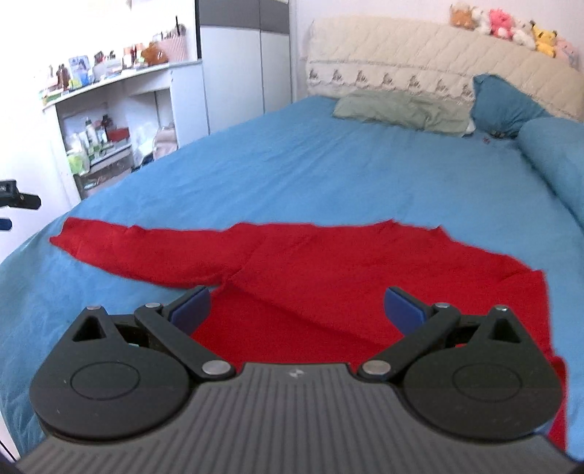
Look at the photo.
Q1. the blue bed seen at column 329, row 171 vs the spot at column 459, row 56, which is further away
A1. The spot at column 459, row 56 is further.

Q2. What distance separates the wardrobe seen at column 241, row 69 from the camera?
A2. It's 119.8 cm away.

Q3. Find the real distance, not the image one, between the cream headboard seen at column 420, row 62 and the green pillow seen at column 402, row 109.
A3. Just about 47.3 cm.

Q4. Determine the distance from the wardrobe seen at column 241, row 69 to the blue bed seen at column 329, row 171.
A4. It's about 95.4 cm.

